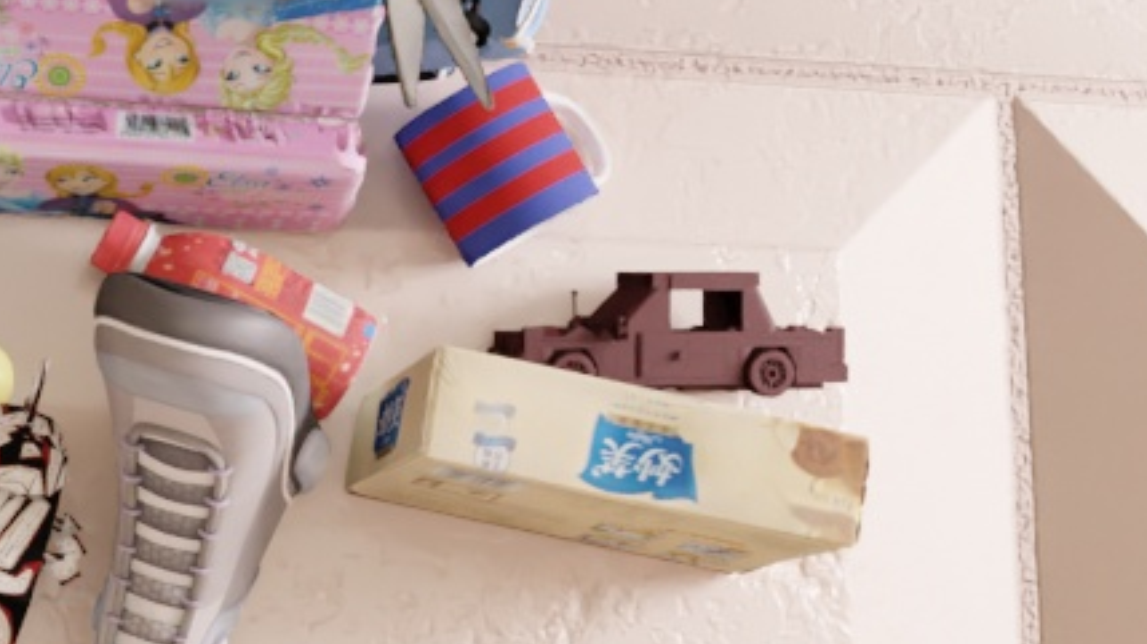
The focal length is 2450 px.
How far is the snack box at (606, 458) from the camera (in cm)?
115.0
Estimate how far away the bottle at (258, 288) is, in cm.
118.2
